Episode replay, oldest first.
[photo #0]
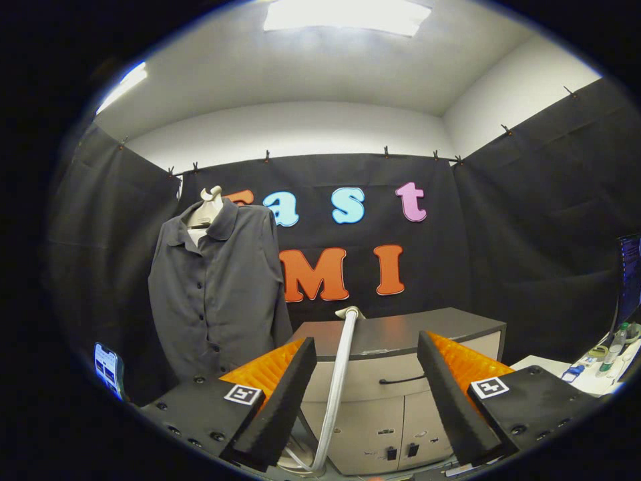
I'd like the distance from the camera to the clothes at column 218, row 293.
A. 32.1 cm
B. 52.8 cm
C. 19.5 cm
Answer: B.
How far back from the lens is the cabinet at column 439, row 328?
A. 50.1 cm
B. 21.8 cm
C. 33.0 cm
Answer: A.
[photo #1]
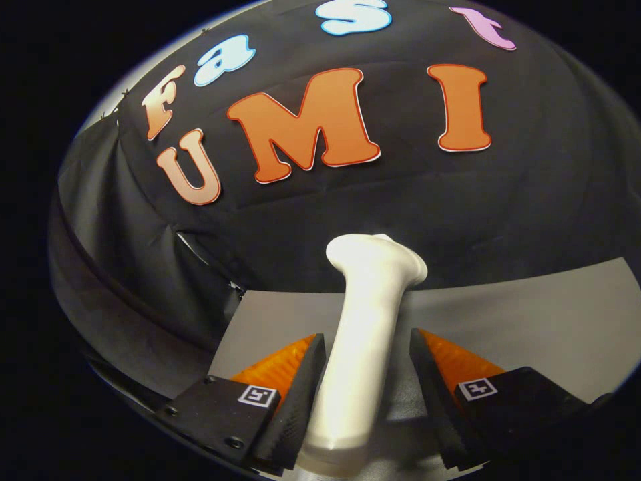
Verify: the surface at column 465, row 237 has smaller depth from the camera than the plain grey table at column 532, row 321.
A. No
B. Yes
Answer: A.
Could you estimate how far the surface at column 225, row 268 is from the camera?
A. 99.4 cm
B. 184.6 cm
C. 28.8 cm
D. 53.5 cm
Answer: A.
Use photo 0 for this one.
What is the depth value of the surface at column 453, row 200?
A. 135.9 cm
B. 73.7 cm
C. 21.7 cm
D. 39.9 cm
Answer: A.
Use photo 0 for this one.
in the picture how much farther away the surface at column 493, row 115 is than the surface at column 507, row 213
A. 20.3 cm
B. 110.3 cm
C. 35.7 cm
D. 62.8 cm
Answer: C.
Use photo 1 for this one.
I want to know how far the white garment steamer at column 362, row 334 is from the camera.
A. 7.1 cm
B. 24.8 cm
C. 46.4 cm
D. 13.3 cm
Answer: D.
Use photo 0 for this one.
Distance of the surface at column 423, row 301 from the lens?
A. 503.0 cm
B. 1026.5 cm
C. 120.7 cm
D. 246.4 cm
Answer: C.
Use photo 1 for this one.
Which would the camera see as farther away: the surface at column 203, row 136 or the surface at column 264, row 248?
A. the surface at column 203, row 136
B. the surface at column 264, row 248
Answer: B.
